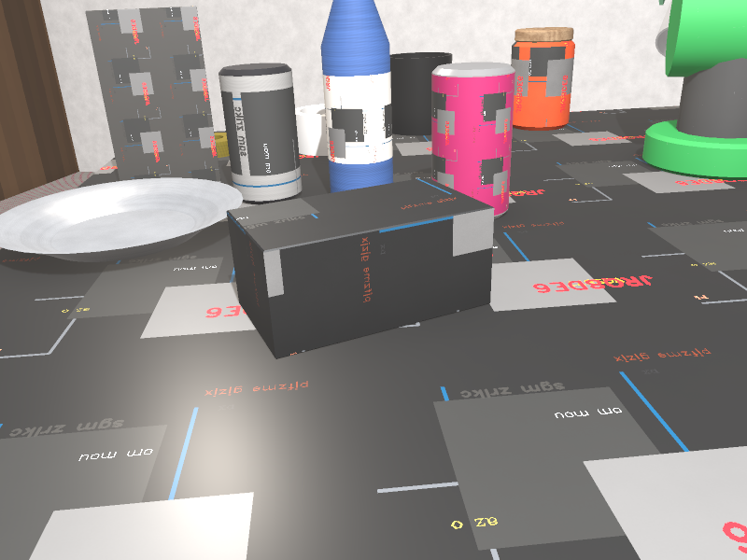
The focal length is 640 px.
the spot at <263, 65>/the spot at <133, 255> farther from lens	The spot at <263, 65>.
the jar at pixel <542, 77>/the box at pixel <155, 91> farther from lens	The jar.
the can at pixel <261, 131>/the spot at <401, 147> farther from lens	The spot at <401, 147>.
the spot at <185, 132>/the spot at <3, 237> farther from lens	The spot at <185, 132>.
the spot at <16, 142>/the spot at <732, 99> farther from lens	The spot at <16, 142>.
Euclidean the jar at pixel <542, 77>–the can at pixel <261, 131>	43.7 centimeters.
Euclidean the box at pixel <155, 91>–the spot at <263, 65>	11.3 centimeters.
